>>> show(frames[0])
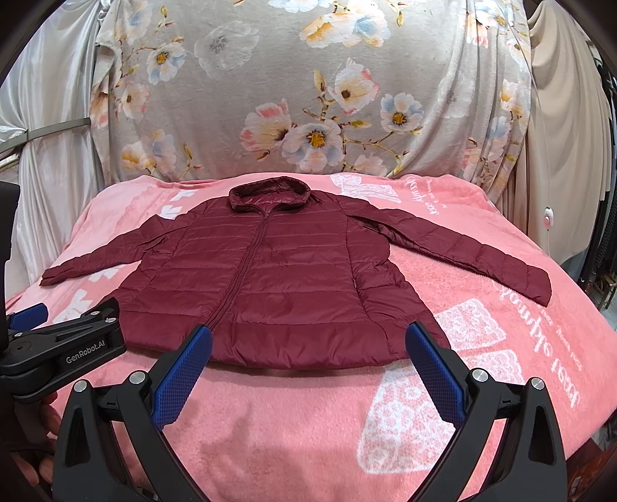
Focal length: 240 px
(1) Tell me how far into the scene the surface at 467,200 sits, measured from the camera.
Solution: 27.5 inches.
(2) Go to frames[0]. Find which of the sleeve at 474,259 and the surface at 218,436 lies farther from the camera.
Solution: The sleeve at 474,259.
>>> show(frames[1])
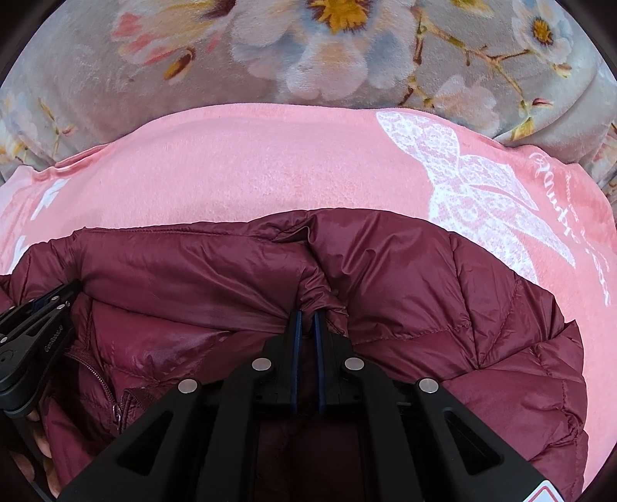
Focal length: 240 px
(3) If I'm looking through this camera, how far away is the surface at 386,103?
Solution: 10.4 inches.
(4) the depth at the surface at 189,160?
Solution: 7.1 inches.
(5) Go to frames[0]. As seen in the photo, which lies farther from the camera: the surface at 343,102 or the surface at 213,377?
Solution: The surface at 343,102.
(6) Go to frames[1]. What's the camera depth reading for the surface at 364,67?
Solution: 8.5 inches.
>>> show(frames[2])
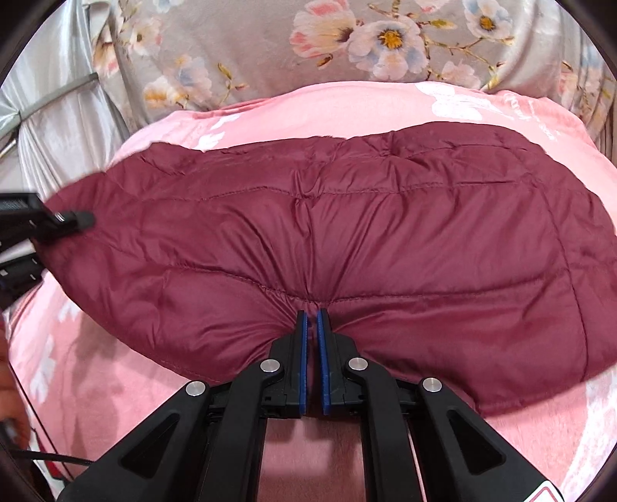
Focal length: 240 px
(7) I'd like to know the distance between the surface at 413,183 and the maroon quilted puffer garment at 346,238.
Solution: 2.5 inches.
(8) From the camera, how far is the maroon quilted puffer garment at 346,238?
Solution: 5.1 inches.
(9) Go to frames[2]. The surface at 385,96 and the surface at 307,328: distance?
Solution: 20.7 inches.
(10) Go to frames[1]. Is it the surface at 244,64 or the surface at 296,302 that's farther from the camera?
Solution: The surface at 244,64.
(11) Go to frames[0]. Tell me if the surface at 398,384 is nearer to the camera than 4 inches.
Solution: Nope.
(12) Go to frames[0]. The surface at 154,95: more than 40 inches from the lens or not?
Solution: Nope.
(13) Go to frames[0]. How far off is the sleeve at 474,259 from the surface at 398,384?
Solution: 12.7 inches.
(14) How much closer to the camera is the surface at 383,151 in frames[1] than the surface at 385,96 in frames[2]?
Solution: 8.2 inches.
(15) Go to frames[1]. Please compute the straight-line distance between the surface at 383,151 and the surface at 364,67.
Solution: 5.0 inches.
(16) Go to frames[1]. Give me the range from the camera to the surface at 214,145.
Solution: 7.6 inches.
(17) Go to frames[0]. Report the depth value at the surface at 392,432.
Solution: 6.8 inches.
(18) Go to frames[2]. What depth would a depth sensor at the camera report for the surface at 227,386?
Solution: 2.7 inches.
